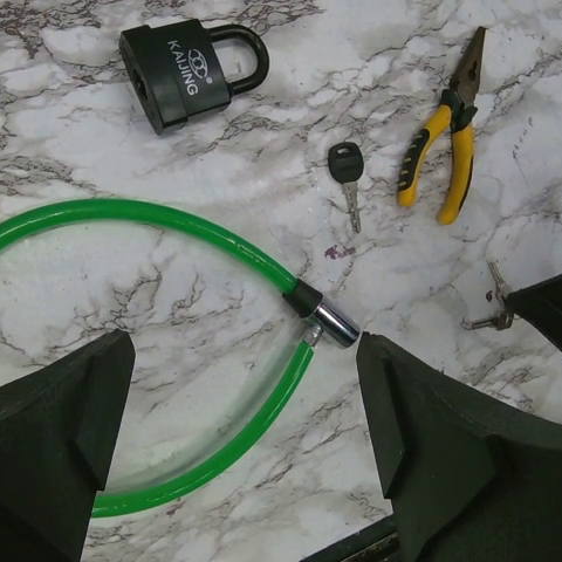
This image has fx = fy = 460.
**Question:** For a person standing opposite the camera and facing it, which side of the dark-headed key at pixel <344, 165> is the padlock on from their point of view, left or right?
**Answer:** right

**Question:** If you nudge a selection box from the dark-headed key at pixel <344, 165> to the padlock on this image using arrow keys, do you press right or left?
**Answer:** left

